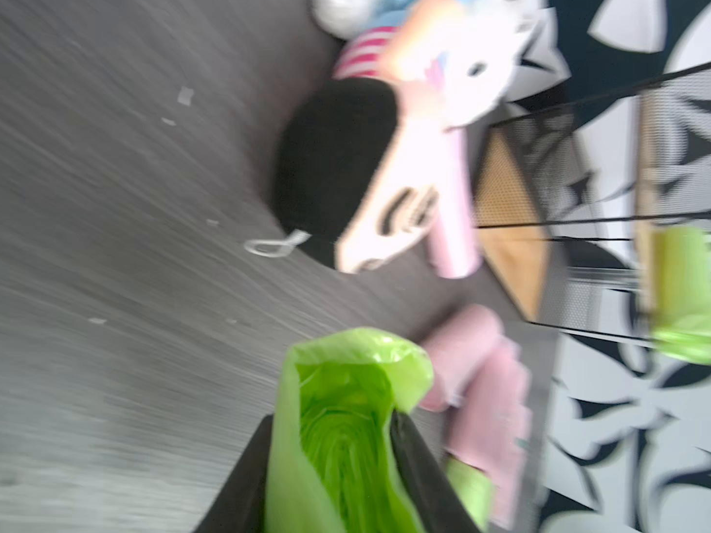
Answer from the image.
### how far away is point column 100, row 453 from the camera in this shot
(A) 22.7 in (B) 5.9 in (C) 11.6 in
B

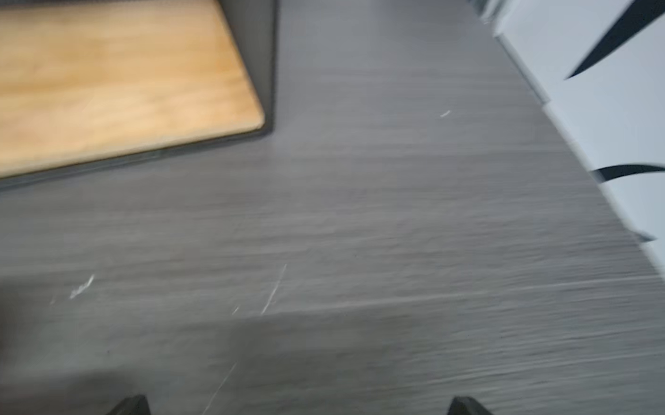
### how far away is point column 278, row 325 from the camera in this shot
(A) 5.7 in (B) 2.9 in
A

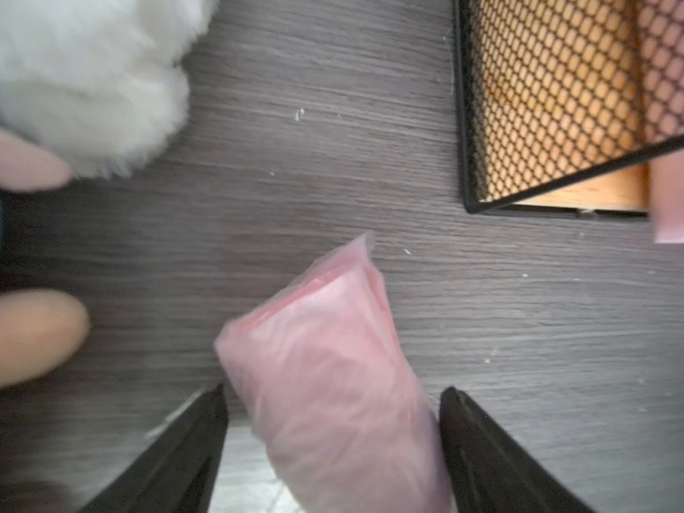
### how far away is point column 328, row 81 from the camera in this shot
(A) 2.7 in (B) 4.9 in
B

